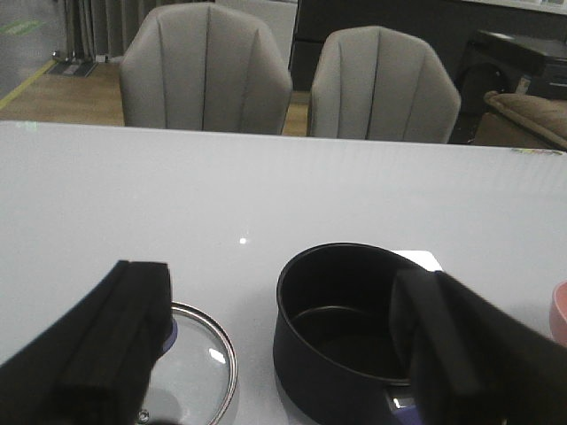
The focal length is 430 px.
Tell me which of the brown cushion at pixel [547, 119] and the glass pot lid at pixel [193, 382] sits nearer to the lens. The glass pot lid.
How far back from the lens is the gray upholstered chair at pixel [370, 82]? It's about 138.0 centimetres away.
